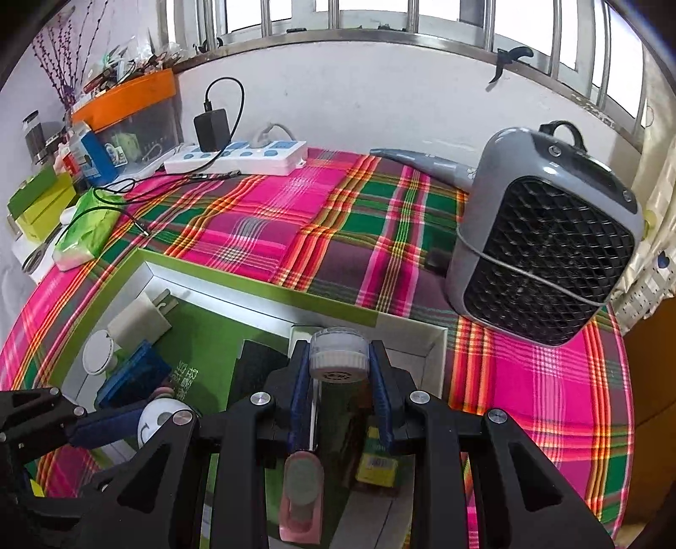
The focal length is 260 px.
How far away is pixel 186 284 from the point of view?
7.13 inches

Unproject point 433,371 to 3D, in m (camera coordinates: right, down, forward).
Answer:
(0.050, 0.045, 0.121)

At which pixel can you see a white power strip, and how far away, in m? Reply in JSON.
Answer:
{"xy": [236, 158], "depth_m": 0.313}

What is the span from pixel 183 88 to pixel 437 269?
2.206 feet

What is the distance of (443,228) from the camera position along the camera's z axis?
240 mm

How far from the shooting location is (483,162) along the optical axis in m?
0.11

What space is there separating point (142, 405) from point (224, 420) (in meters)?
0.08

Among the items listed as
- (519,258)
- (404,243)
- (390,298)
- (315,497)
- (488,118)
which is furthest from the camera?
(488,118)

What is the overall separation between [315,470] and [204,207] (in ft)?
0.93

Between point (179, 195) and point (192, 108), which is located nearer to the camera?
point (179, 195)

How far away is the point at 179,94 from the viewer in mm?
417

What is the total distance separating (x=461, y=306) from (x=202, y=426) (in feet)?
0.51

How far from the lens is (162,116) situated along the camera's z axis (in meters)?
0.41

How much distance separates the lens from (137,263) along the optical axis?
17.5 centimetres

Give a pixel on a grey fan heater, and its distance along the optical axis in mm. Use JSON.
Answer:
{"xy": [544, 253], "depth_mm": 102}

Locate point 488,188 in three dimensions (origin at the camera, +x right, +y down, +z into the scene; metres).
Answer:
(0.076, -0.048, 0.107)

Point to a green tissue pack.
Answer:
[84,228]

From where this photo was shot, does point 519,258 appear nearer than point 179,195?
Yes

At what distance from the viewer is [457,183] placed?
283mm

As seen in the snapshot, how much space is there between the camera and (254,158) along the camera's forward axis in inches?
12.07
